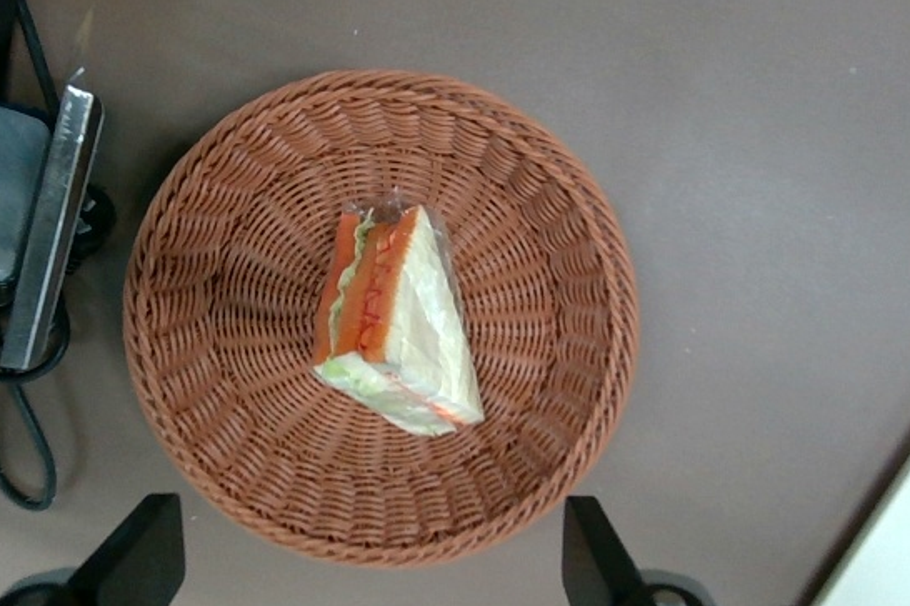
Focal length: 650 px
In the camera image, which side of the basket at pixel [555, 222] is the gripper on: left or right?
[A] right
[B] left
B
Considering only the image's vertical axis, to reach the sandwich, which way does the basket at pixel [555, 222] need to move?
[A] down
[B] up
A
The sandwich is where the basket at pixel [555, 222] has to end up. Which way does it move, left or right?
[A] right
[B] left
B
